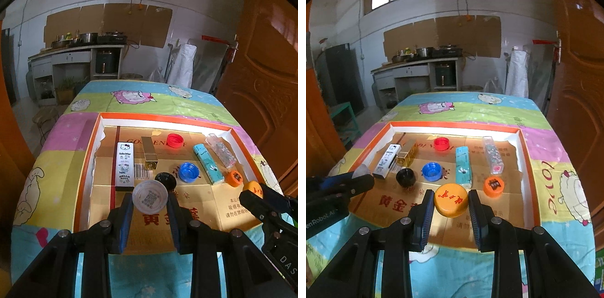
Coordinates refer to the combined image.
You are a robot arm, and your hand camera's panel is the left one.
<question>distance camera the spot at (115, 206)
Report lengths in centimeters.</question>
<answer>16.1 cm</answer>
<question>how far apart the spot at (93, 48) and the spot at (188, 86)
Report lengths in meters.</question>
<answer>1.081 m</answer>
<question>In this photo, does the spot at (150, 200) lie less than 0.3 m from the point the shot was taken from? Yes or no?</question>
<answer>yes</answer>
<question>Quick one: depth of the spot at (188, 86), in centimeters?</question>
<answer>130.5 cm</answer>
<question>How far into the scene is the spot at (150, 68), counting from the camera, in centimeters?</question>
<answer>175.8 cm</answer>
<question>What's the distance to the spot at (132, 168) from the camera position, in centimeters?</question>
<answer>18.9 cm</answer>
